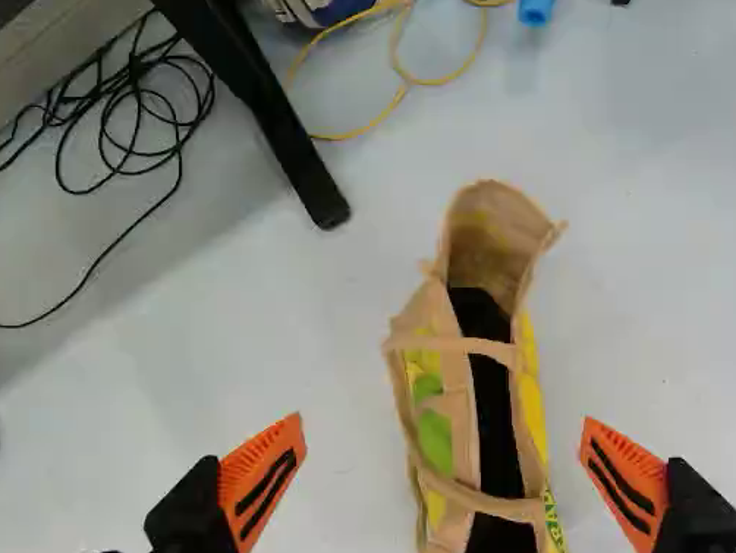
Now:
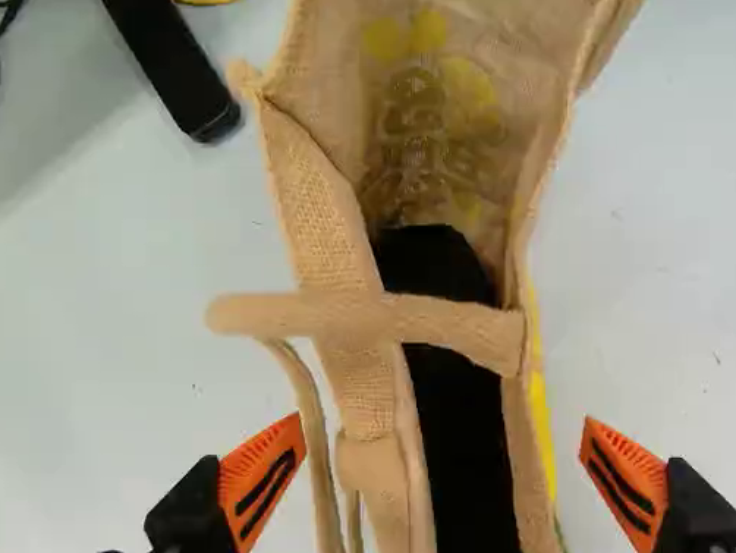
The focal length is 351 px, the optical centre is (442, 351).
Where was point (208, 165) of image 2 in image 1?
[327, 242]
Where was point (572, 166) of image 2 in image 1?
[564, 246]
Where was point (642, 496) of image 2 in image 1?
on the gripper
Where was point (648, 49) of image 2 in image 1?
[616, 170]
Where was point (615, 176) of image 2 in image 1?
[593, 253]
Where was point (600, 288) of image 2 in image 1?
[582, 326]
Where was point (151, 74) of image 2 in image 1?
[294, 183]
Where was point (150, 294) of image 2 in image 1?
[284, 323]
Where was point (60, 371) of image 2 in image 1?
[219, 372]
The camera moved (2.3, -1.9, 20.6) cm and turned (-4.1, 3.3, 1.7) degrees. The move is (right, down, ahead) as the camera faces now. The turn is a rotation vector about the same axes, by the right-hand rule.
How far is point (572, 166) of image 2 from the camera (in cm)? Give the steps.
Match in image 1: (564, 246)
Lens distortion: small
Corrected for the turn = (564, 246) rotated by (4.1, -3.3, -1.7) degrees = (541, 217)
Disparity in y = 217 - 166 = 51 px
Pixels from centre = 217 - 351 = -134 px
Depth = (focal length · move down - pixels from centre · move ahead) / disparity = (351 · (-1.9) - (-134) · 20.6) / 51 = (-666.9 - (-2760.4)) / 51 = 2093.5 / 51 = 41.0 cm
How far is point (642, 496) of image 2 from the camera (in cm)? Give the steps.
Match in image 1: it moves with the camera, so can't triangulate
Estimated depth ≈ 12.7 cm
